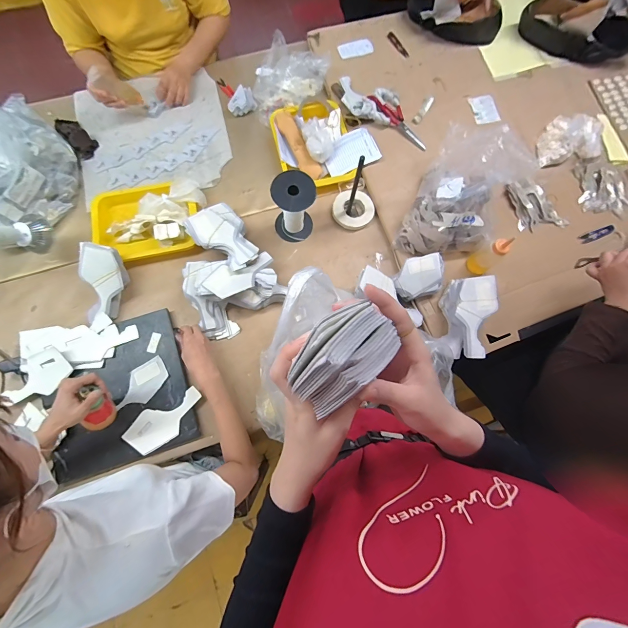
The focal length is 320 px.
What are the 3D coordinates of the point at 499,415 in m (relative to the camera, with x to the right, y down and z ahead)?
(0.530, 0.291, 0.912)

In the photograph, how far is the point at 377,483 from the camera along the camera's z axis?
31.6 centimetres

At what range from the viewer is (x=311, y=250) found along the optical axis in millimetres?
816

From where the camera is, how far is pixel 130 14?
0.787 metres

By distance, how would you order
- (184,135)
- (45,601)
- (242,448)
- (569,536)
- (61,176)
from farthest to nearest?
1. (184,135)
2. (61,176)
3. (242,448)
4. (45,601)
5. (569,536)

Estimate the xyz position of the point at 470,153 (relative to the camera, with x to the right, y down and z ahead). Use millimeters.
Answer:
(357, -364, 724)

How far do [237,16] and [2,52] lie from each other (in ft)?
3.977

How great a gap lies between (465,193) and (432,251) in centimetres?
14.2

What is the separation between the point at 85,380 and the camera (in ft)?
1.944

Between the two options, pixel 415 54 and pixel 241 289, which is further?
pixel 415 54

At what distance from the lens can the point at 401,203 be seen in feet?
2.703

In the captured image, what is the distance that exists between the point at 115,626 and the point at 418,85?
2.116 m

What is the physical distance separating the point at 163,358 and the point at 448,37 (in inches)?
46.67

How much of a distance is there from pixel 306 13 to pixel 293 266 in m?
1.877

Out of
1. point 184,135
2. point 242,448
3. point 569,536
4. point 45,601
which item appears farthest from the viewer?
point 184,135

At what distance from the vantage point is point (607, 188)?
84.7 centimetres

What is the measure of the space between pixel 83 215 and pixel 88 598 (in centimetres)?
82.0

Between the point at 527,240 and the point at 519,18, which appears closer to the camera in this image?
the point at 527,240

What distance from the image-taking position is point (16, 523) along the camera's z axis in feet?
1.011

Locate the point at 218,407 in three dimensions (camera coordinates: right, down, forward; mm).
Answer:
(-198, 194, 658)

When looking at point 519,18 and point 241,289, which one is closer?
point 241,289

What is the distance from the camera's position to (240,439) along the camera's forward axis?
2.158 feet

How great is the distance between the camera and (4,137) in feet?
2.304
